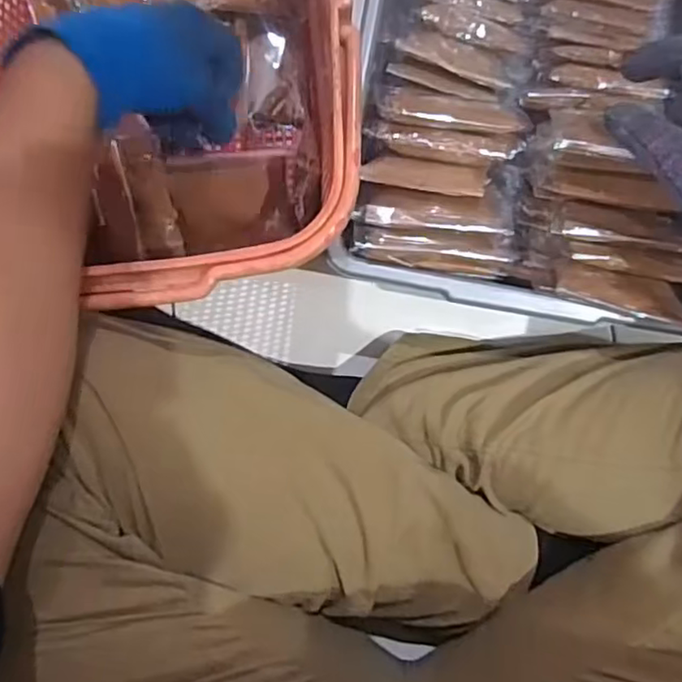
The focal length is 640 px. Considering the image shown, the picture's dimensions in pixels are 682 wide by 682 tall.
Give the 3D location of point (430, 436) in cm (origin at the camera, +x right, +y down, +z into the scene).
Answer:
(6.6, 6.7, 49.0)

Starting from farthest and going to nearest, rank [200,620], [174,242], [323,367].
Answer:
1. [323,367]
2. [174,242]
3. [200,620]

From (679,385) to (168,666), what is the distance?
353 mm

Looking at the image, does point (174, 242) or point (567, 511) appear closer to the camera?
point (567, 511)

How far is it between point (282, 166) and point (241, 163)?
1.31 inches

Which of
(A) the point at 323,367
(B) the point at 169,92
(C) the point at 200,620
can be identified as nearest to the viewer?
(C) the point at 200,620

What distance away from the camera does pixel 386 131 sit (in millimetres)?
478

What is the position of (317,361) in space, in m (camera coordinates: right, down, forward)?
(-0.021, 0.015, 0.592)

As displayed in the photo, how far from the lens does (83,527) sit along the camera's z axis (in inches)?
14.16

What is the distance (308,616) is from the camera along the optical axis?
46.0 centimetres

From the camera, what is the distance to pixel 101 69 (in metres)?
0.408

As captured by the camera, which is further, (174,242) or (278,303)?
(278,303)

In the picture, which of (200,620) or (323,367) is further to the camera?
(323,367)

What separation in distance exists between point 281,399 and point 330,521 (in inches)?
3.30

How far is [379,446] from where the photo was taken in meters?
0.456

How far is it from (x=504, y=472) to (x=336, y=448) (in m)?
0.122

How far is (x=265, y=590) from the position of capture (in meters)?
0.423

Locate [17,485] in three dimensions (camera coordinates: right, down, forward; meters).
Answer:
(-0.155, 0.067, 0.321)

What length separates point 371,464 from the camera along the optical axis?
451mm

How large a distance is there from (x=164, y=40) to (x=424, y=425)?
13.38 inches

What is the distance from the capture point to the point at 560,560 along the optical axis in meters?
0.480

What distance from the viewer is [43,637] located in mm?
351

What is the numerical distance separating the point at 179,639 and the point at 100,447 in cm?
12.4
